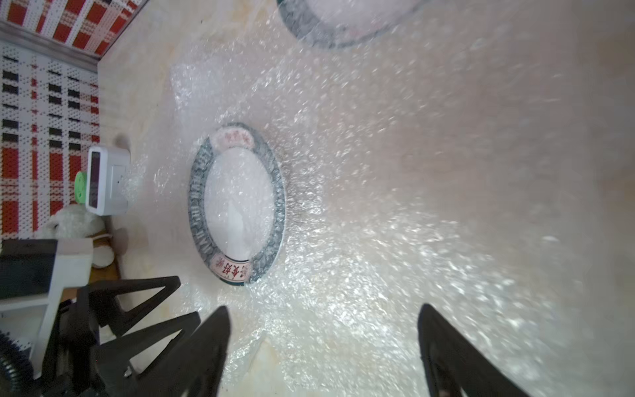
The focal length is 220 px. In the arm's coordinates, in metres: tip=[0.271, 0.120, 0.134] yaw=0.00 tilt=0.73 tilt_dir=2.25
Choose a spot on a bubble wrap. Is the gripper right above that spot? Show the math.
Bubble wrap: at (378, 206)
Where the gripper would land: (386, 266)
Error right in the picture: about -0.007 m
Error up in the picture: about 0.050 m
Picture right, in the arm's axes = (cos(yaw), sin(yaw)) = (cos(0.00), sin(0.00)) = (1.000, 0.000)
Picture up, in the arm's axes = (-sin(yaw), cos(yaw)) = (0.000, 1.000)
Move = error right * picture right + error up * picture up = -0.007 * (1.000, 0.000) + 0.050 * (0.000, 1.000) = (-0.007, 0.050) m
New position = tip + move = (0.271, 0.120) + (-0.007, 0.050) = (0.264, 0.170) m
Length of the move = sqrt((-0.007)^2 + 0.050^2) = 0.050 m
Lined up (within 0.02 m)? 0.050 >= 0.02, so no
